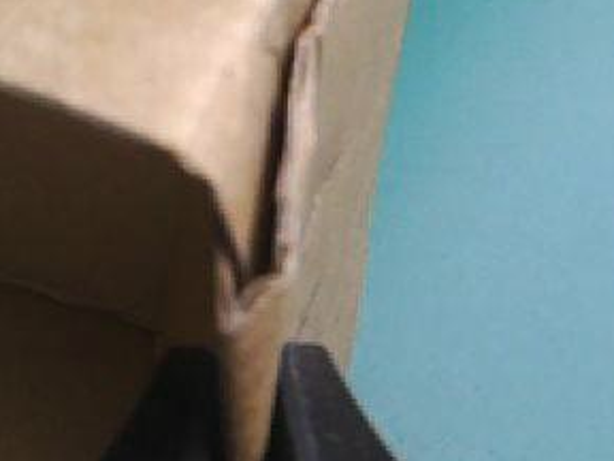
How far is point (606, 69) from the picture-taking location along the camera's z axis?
1.345ft

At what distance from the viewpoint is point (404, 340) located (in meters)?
0.340

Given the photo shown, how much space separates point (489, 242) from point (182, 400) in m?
0.270

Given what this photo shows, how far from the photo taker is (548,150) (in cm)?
38.6

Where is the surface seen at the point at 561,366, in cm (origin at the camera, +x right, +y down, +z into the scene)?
(7.9, 4.2, 34.3)

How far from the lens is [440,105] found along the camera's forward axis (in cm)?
39.0

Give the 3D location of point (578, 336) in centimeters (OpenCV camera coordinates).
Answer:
(8.7, 3.3, 34.9)

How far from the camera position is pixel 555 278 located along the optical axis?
35.9 centimetres

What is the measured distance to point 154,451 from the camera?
0.094m

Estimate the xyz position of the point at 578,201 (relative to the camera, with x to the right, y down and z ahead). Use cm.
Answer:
(9.4, -1.0, 37.6)

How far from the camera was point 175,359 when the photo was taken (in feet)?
0.375

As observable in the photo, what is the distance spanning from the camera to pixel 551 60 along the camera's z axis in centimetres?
40.8

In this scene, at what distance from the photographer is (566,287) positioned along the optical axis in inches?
14.09
